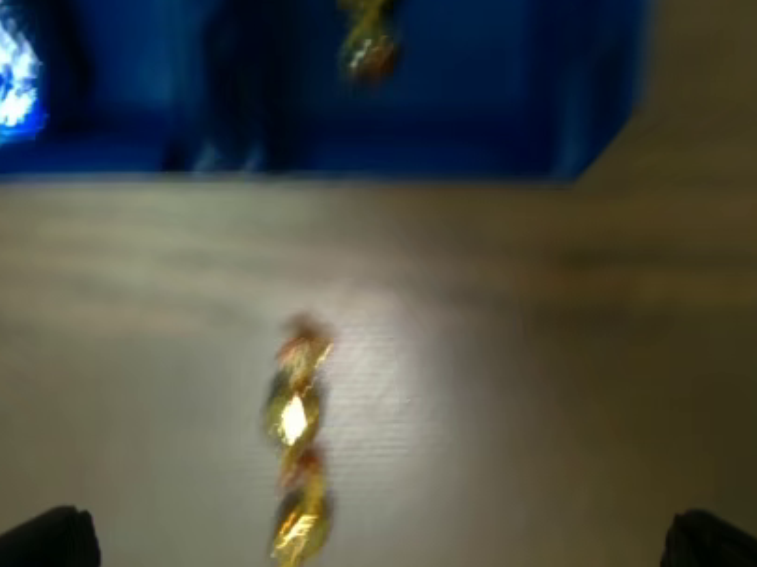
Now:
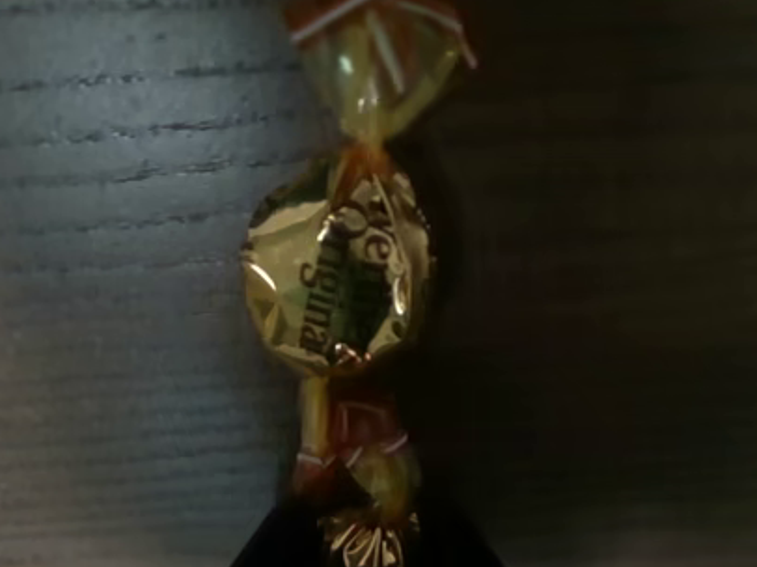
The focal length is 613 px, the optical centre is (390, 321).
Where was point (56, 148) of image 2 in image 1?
[213, 370]
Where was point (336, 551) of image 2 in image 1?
on the gripper
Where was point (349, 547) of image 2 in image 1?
moved
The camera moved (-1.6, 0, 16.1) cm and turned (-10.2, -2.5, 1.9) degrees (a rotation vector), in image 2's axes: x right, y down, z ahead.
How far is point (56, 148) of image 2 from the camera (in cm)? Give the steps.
Match in image 1: (213, 370)
Lens distortion: small
Without the rotation = (213, 370) rotated by (10.2, 2.5, -1.9) degrees = (241, 266)
Shift in x = 241 - 56 = 185 px
Pixels from centre = 241 - 390 = -149 px
Depth = (focal length * move right - pixels from centre * move ahead) / shift = (613 * (-1.6) - (-149) * 16.1) / 185 = (-980.8 - (-2398.9)) / 185 = 1418.1 / 185 = 7.7 cm
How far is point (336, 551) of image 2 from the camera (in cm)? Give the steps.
Match in image 1: it moves with the camera, so can't triangulate
Depth ≈ 7.4 cm
